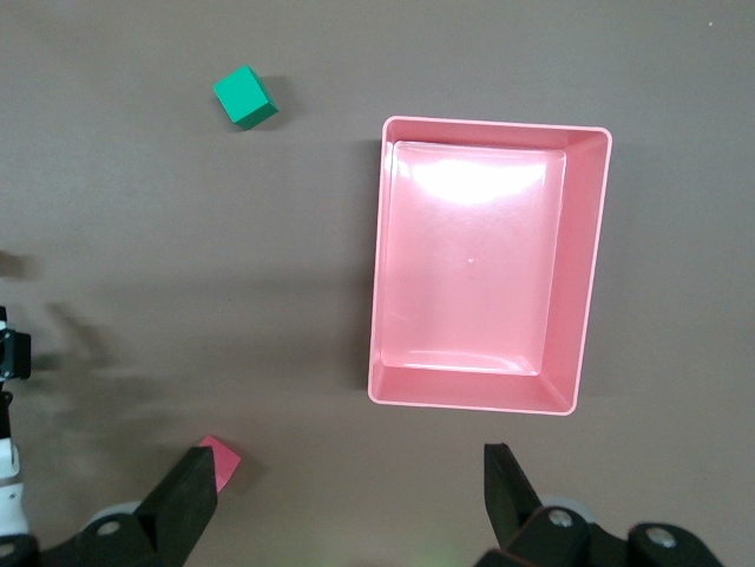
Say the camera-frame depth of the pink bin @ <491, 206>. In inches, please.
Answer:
23.2 inches
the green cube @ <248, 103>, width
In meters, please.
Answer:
0.052 meters
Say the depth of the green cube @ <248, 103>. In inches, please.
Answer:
20.8 inches
